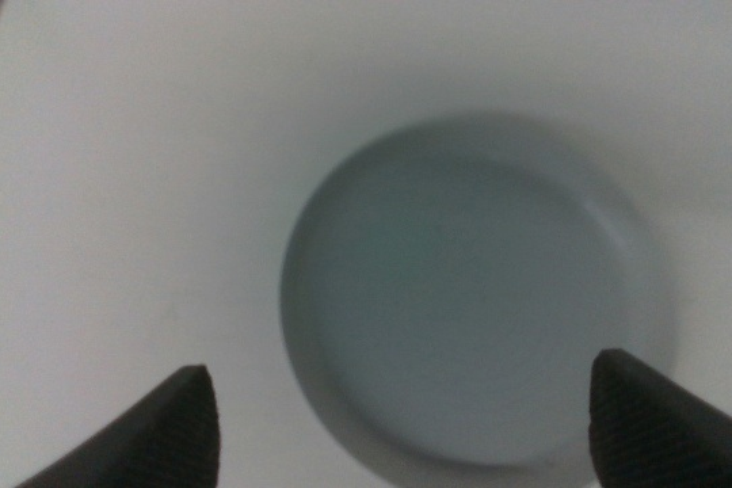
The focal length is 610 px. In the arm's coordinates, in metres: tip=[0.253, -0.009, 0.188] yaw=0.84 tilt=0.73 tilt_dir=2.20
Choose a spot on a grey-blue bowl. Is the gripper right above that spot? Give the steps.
Grey-blue bowl: pixel (464, 293)
Where the gripper would land: (339, 439)
Offset right in the picture ≈ 0.061 m
Offset up in the picture ≈ 0.067 m
Picture right, in the arm's axes = (cos(yaw), sin(yaw)) = (cos(0.84), sin(0.84)) = (0.667, 0.745)
Picture up, in the arm's axes = (-sin(yaw), cos(yaw)) = (-0.745, 0.667)
Move = offset right × picture right + offset up × picture up = 0.061 × (0.667, 0.745) + 0.067 × (-0.745, 0.667) = (-0.009, 0.090) m
Target = tip + move = (0.253, -0.009) + (-0.009, 0.090) = (0.244, 0.081) m
Distance to move = √((-0.009)² + 0.090²) = 0.090 m
Lined up (within 0.02 m)? 0.090 ≥ 0.02, so no
